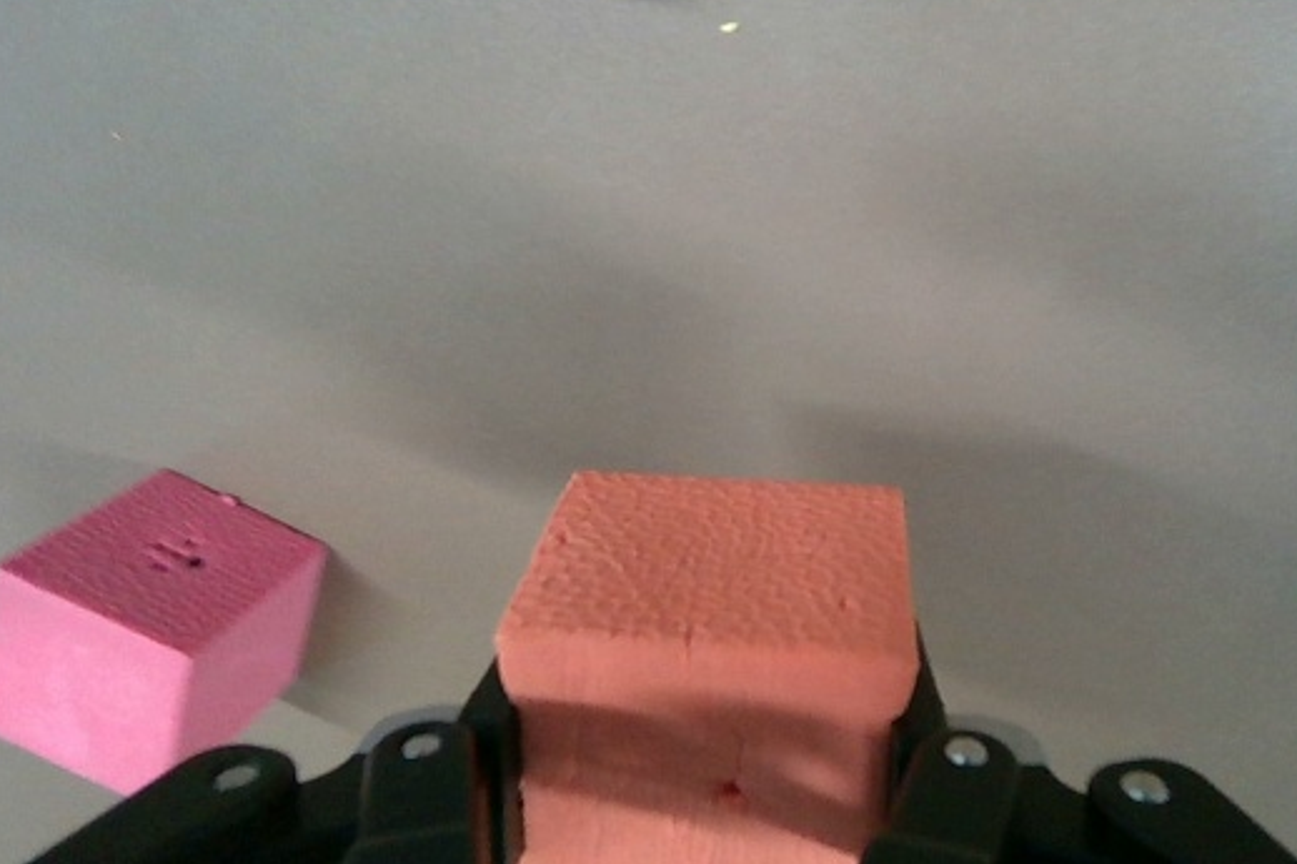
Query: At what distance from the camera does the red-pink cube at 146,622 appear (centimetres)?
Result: 25.8 centimetres
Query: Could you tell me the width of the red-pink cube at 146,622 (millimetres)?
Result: 89 millimetres
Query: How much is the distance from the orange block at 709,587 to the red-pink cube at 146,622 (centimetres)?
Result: 20.2 centimetres
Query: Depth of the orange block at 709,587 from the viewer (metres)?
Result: 0.141 metres
